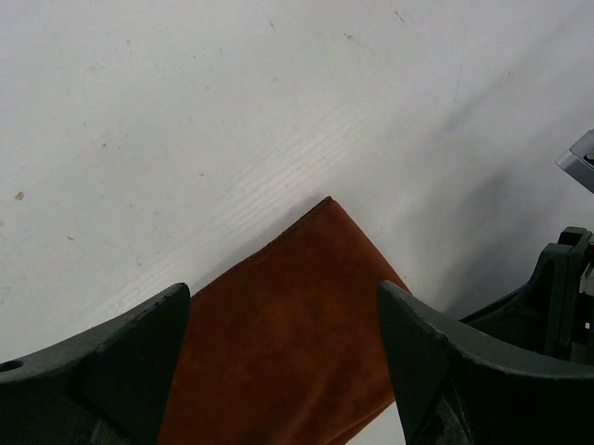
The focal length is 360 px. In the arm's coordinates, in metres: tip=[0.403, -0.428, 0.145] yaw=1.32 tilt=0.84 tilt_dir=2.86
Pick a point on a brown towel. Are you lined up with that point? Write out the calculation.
Brown towel: at (281, 365)
Where the gripper would land if lowered vertically: (284, 257)
Error right in the image ≈ -0.001 m
Error up in the image ≈ -0.081 m
Image right, in the arm's axes = (cos(yaw), sin(yaw)) = (cos(1.32), sin(1.32)) = (0.248, 0.969)
Image up, in the arm's axes = (-sin(yaw), cos(yaw)) = (-0.969, 0.248)
Move = error right * image right + error up * image up = -0.001 * (0.248, 0.969) + (-0.081) * (-0.969, 0.248) = (0.078, -0.021) m
Target = tip + move = (0.403, -0.428) + (0.078, -0.021) = (0.481, -0.449) m
Length of the move = sqrt(0.078^2 + (-0.021)^2) = 0.081 m
Lined up (within 0.02 m)? 0.081 >= 0.02, so no
